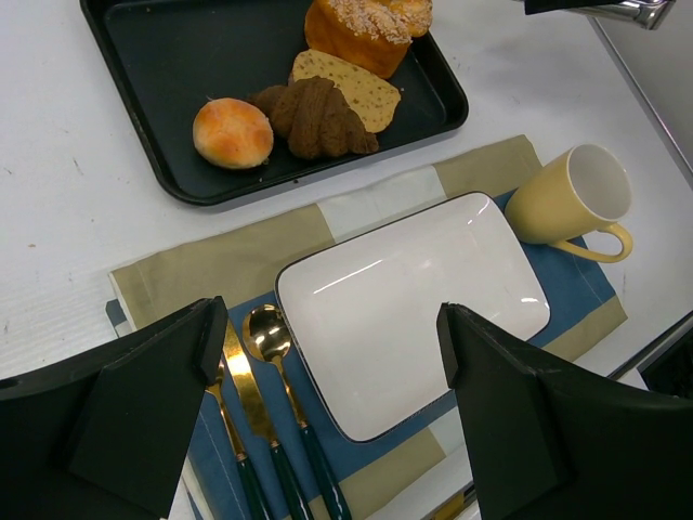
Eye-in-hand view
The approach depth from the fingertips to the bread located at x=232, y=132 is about 227 millimetres.
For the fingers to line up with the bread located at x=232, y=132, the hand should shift 91 millimetres to the left.
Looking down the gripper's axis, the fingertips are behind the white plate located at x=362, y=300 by 127 millimetres.
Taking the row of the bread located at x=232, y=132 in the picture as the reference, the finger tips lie below it.
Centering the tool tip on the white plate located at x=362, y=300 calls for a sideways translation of 18 millimetres to the right.
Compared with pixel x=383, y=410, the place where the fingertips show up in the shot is higher.
